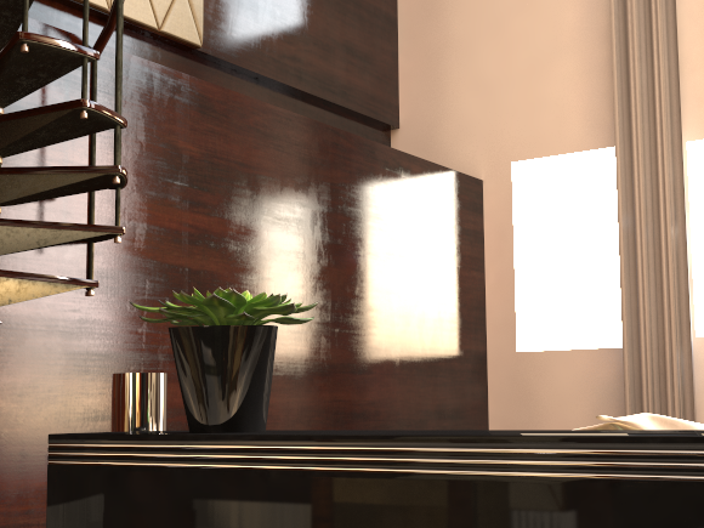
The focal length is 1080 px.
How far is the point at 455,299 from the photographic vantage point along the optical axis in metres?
6.11

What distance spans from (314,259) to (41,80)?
1.82m

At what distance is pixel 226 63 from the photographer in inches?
220

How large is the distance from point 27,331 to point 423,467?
2735mm

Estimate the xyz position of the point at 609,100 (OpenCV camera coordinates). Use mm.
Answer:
(1464, -929, 6090)

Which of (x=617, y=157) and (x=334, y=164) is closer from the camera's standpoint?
(x=334, y=164)

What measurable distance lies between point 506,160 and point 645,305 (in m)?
1.27

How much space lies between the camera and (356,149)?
5.41 meters

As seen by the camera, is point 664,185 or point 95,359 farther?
point 664,185

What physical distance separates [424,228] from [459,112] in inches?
43.4

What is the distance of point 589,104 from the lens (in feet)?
20.2

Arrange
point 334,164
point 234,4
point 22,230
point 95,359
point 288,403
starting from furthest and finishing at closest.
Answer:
point 234,4 → point 334,164 → point 288,403 → point 95,359 → point 22,230

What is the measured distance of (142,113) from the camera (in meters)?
4.21

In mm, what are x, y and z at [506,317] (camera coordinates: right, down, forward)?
(913, 315, 6322)

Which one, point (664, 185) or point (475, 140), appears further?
point (475, 140)

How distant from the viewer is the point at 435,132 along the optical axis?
22.1ft

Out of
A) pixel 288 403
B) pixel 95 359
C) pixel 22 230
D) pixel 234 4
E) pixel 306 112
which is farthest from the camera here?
pixel 306 112

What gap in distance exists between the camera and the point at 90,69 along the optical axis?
400cm

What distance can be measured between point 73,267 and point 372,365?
1.92m

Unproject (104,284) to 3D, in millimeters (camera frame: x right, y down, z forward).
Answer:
(-905, 76, 3971)

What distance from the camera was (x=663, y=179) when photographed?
5756 mm

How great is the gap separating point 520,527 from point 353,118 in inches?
221

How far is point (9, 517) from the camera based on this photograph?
3543mm
